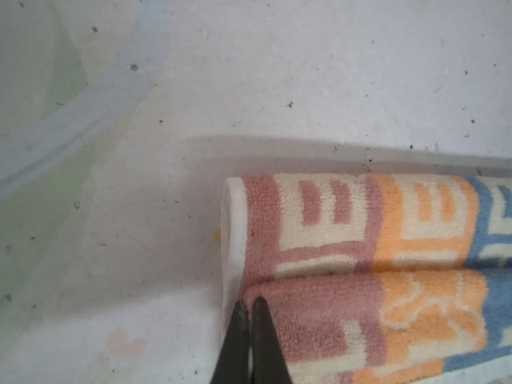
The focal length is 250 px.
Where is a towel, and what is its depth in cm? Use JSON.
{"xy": [380, 262], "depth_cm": 11.7}
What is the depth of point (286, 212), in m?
0.100
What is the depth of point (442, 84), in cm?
15.1
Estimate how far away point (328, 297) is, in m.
0.102
